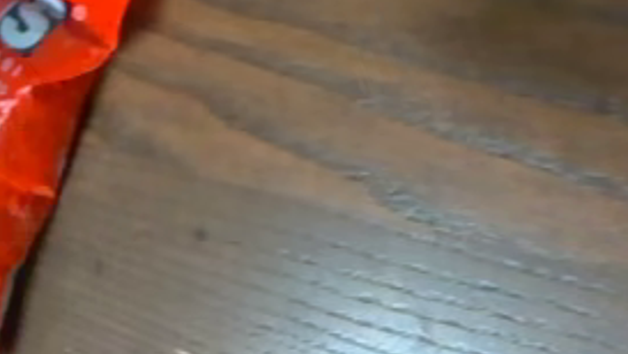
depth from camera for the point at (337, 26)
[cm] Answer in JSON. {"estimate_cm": 18.5}
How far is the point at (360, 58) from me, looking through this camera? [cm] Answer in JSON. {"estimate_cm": 18.3}
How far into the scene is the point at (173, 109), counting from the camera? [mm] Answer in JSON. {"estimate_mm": 205}
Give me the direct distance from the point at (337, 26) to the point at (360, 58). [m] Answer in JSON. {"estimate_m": 0.010}
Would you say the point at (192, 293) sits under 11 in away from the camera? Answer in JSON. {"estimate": true}
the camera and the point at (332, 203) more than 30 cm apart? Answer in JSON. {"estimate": false}
